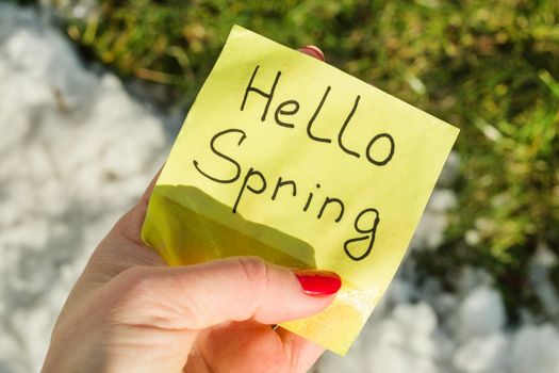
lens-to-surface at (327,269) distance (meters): 0.301
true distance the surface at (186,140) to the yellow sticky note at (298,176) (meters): 0.035
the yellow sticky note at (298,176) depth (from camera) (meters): 0.301
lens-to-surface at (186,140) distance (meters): 0.302
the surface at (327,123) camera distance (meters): 0.302
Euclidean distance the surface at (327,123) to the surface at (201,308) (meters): 0.067
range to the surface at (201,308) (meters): 0.289
